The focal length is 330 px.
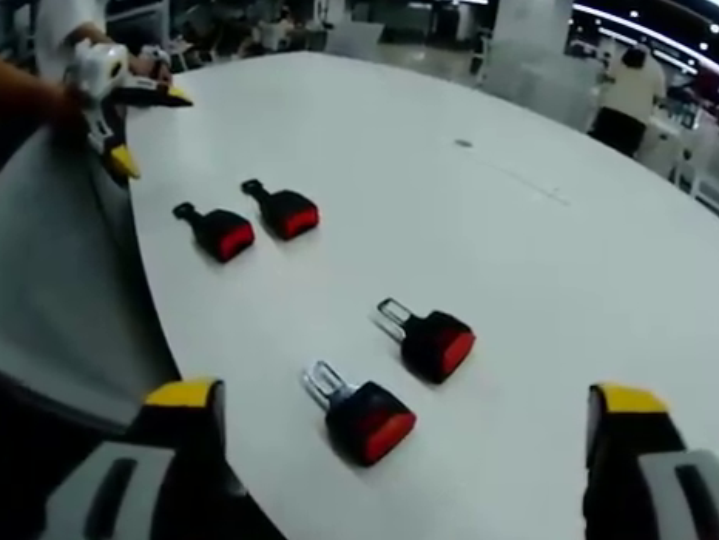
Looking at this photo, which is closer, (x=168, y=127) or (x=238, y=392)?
(x=238, y=392)

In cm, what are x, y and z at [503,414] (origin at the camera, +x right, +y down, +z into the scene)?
(11.2, 11.9, 22.6)

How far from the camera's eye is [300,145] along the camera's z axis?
0.562 metres

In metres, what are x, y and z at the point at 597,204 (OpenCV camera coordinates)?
(0.445, -0.117, 0.484)

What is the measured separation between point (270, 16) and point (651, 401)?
6.291 meters

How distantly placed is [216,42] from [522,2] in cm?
525.6

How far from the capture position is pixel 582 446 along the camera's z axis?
0.196 m

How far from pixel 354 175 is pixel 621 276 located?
0.425 m

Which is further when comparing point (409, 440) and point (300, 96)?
point (300, 96)

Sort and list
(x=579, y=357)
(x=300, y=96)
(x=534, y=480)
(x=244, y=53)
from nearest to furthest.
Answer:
(x=534, y=480)
(x=579, y=357)
(x=300, y=96)
(x=244, y=53)

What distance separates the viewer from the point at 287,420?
223 mm

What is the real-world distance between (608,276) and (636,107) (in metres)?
2.577

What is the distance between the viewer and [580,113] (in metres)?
1.178

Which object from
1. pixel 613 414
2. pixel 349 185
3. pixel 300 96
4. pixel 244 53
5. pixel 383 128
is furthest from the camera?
pixel 244 53

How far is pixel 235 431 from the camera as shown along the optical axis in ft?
0.693

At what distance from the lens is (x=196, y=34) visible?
11.737 feet

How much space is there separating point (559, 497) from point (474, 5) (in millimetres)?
7058

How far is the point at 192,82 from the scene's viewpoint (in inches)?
41.42

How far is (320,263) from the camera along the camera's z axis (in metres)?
0.345

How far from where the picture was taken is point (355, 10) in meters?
5.078

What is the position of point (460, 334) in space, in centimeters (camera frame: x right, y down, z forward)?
(7.9, 5.2, 24.8)

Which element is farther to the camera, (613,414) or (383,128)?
(383,128)

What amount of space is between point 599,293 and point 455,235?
0.659 ft
